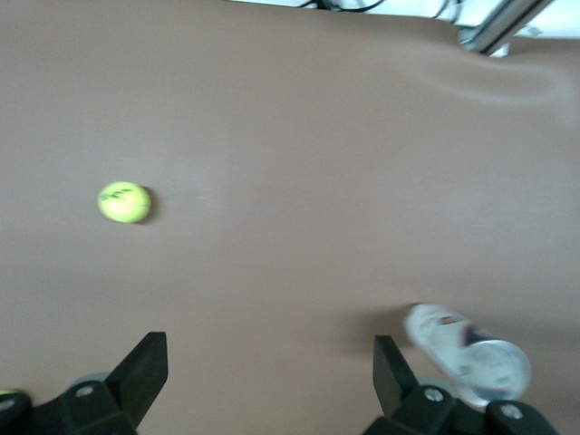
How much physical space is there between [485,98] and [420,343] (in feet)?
1.41

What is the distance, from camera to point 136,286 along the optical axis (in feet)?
2.04

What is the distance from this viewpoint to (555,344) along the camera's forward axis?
1.960ft

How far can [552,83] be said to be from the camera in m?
0.60

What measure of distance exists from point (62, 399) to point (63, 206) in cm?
63.2

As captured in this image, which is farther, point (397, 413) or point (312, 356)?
point (312, 356)

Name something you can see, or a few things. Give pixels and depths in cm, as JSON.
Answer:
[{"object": "can", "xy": [466, 353], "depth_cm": 39.7}]

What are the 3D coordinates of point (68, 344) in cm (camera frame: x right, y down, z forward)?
(-40.3, 22.2, 62.5)

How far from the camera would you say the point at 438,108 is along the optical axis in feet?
1.99

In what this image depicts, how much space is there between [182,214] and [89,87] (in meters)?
0.28

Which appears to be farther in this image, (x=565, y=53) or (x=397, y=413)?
(x=565, y=53)

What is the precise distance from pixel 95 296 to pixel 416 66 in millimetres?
697

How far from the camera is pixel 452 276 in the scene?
0.60 metres

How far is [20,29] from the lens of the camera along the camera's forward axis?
630mm

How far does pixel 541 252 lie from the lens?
599 millimetres

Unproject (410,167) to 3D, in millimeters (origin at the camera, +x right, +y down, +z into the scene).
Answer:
(203, -94, 607)

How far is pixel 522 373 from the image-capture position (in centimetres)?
37.6
